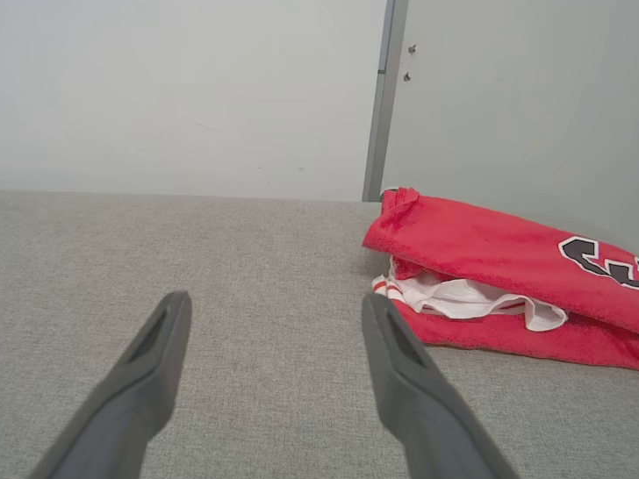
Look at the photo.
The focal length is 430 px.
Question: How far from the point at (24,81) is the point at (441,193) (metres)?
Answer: 0.690

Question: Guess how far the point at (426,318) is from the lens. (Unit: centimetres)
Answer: 28.7

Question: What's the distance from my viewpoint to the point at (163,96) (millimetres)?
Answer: 622

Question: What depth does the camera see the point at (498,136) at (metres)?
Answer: 0.737

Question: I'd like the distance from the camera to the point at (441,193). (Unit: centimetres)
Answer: 78.6

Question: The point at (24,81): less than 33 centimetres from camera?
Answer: nope

